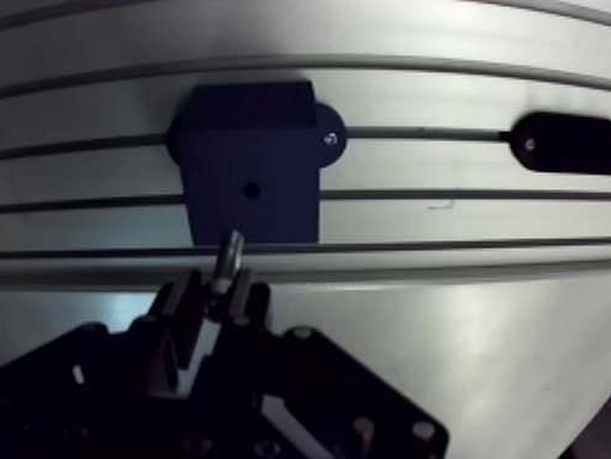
i need the depth for point (476, 64)
Roughly is fine. Tell me briefly.
Answer:
The depth is 283 mm.
Of point (192, 120) and point (438, 237), which is a longer way from the camera? Tell me briefly.
Answer:
That would be point (438, 237).
Could you estimate how far point (175, 48) is from the camera? Roughly is fine. Tell me briefly.
Answer:
Somewhere near 265 mm.
